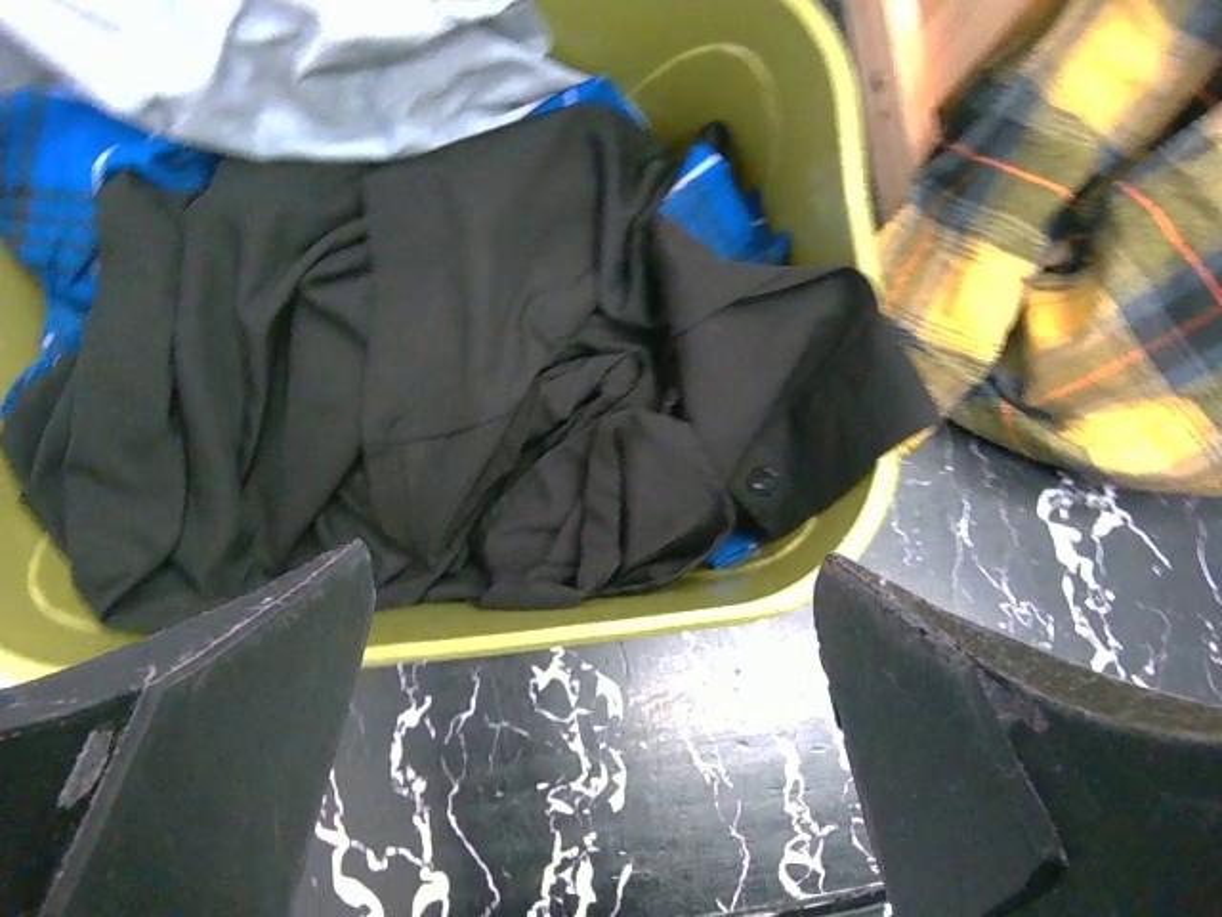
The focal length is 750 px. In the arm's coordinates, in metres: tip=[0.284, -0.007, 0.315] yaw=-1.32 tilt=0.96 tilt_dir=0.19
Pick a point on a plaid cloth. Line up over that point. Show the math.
Plaid cloth: pixel (62, 148)
Where the gripper would land: (562, 544)
Error right in the picture ≈ -0.211 m
Error up in the picture ≈ 0.164 m
Picture right, in the arm's axes = (cos(yaw), sin(yaw)) = (cos(-1.32), sin(-1.32)) = (0.248, -0.969)
Picture up, in the arm's axes = (-sin(yaw), cos(yaw)) = (0.969, 0.248)
Move = error right * picture right + error up * picture up = -0.211 * (0.248, -0.969) + 0.164 * (0.969, 0.248) = (0.107, 0.245) m
New position = tip + move = (0.284, -0.007) + (0.107, 0.245) = (0.391, 0.238) m
Length of the move = sqrt(0.107^2 + 0.245^2) = 0.267 m
Already lined up (within 0.02 m)? 0.267 >= 0.02, so no
